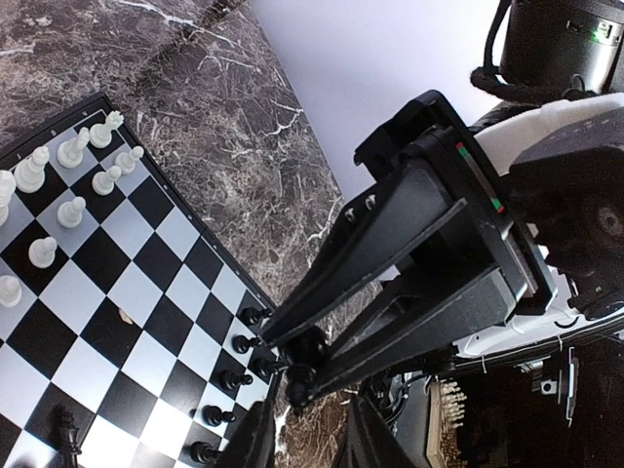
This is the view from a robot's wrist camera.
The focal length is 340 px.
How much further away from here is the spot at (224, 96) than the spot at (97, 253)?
Around 202 millimetres.
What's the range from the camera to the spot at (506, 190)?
Around 110 millimetres.
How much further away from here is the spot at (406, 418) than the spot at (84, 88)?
Around 364 millimetres.
